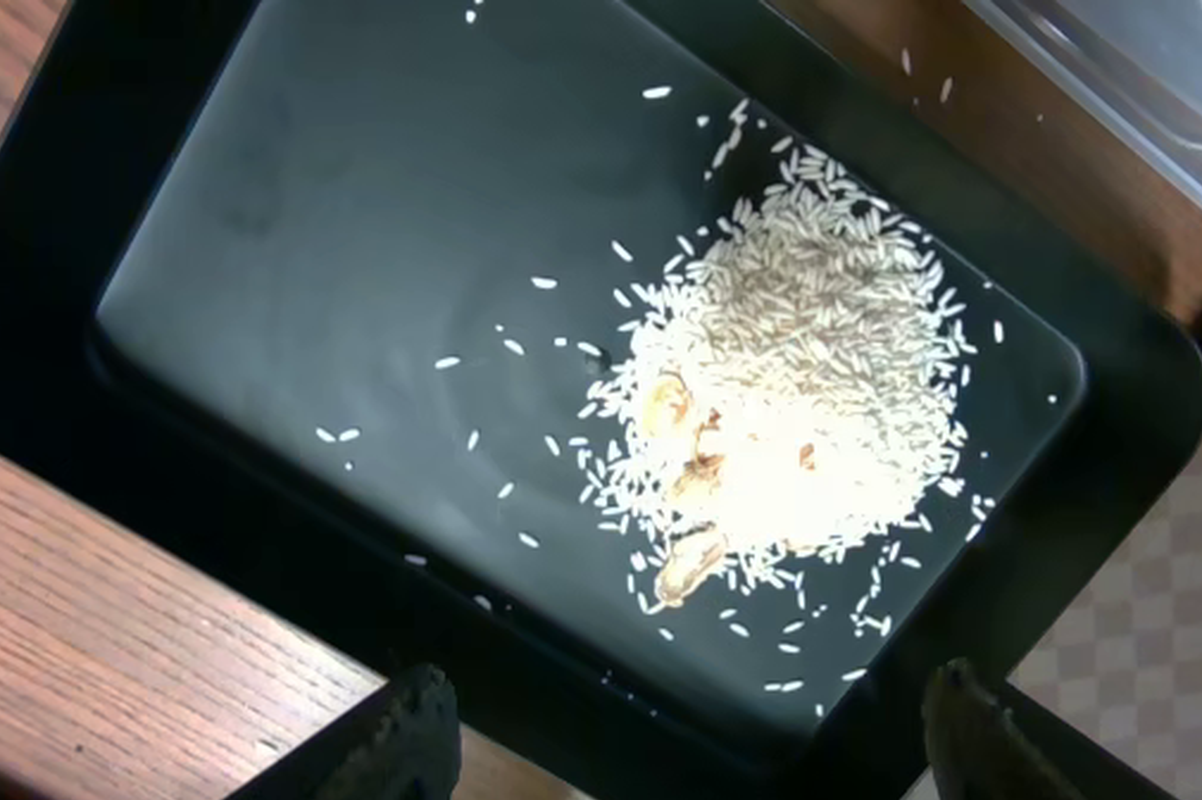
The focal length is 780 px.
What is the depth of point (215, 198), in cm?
20.8
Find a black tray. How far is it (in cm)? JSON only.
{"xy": [105, 394], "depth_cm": 21.7}
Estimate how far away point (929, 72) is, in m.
0.208
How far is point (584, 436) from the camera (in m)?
0.224
